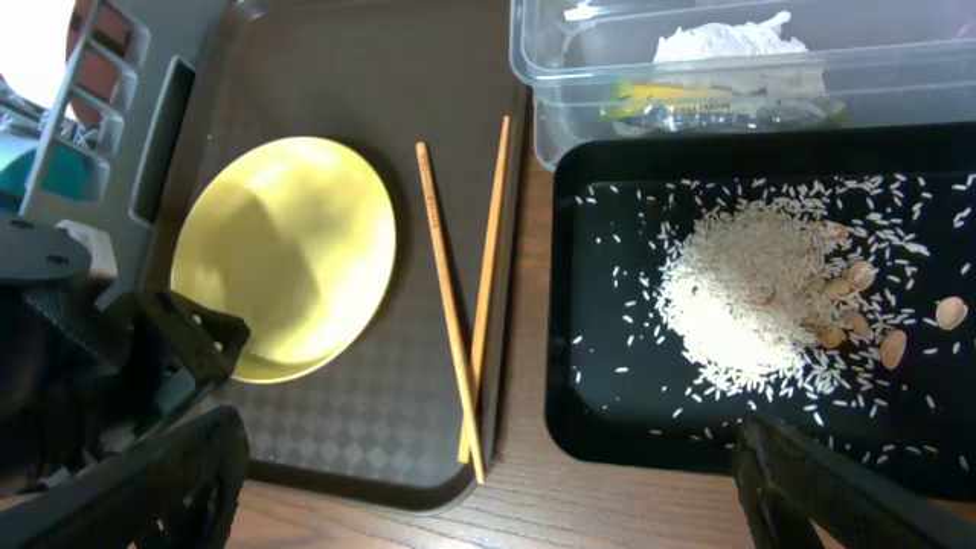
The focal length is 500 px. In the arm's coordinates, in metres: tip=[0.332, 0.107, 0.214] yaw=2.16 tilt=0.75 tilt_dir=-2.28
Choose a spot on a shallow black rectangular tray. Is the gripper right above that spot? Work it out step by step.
Shallow black rectangular tray: pixel (607, 406)
Spot straight below the gripper: (574, 432)
Offset right in the picture ~ 0.021 m
Offset up in the picture ~ 0.015 m
Picture right, in the arm's axes = (cos(yaw), sin(yaw)) = (cos(2.16), sin(2.16)) = (-0.556, 0.831)
Picture up, in the arm's axes = (-sin(yaw), cos(yaw)) = (-0.831, -0.556)
Move = offset right * picture right + offset up * picture up = 0.021 * (-0.556, 0.831) + 0.015 * (-0.831, -0.556) = (-0.024, 0.009) m
Goal = tip + move = (0.332, 0.107) + (-0.024, 0.009) = (0.308, 0.116) m
Length of the move = sqrt((-0.024)**2 + 0.009**2) = 0.026 m
Lined up (within 0.02 m)? 0.026 >= 0.02, so no
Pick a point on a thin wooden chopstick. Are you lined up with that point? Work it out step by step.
Thin wooden chopstick: pixel (459, 353)
Spot straight below the gripper: (574, 432)
Offset right in the picture ~ -0.071 m
Offset up in the picture ~ 0.049 m
Picture right, in the arm's axes = (cos(yaw), sin(yaw)) = (cos(2.16), sin(2.16)) = (-0.556, 0.831)
Picture up, in the arm's axes = (-sin(yaw), cos(yaw)) = (-0.831, -0.556)
Move = offset right * picture right + offset up * picture up = -0.071 * (-0.556, 0.831) + 0.049 * (-0.831, -0.556) = (-0.001, -0.086) m
Goal = tip + move = (0.332, 0.107) + (-0.001, -0.086) = (0.331, 0.021) m
Length of the move = sqrt((-0.001)**2 + (-0.086)**2) = 0.086 m
Lined up (within 0.02 m)? 0.086 >= 0.02, so no
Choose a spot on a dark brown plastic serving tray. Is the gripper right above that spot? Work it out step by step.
Dark brown plastic serving tray: pixel (377, 75)
Spot straight below the gripper: (574, 432)
Offset right in the picture ~ -0.145 m
Offset up in the picture ~ 0.276 m
Picture right, in the arm's axes = (cos(yaw), sin(yaw)) = (cos(2.16), sin(2.16)) = (-0.556, 0.831)
Picture up, in the arm's axes = (-sin(yaw), cos(yaw)) = (-0.831, -0.556)
Move = offset right * picture right + offset up * picture up = -0.145 * (-0.556, 0.831) + 0.276 * (-0.831, -0.556) = (-0.149, -0.274) m
Goal = tip + move = (0.332, 0.107) + (-0.149, -0.274) = (0.183, -0.167) m
Length of the move = sqrt((-0.149)**2 + (-0.274)**2) = 0.312 m
Lined up (within 0.02 m)? 0.312 >= 0.02, so no
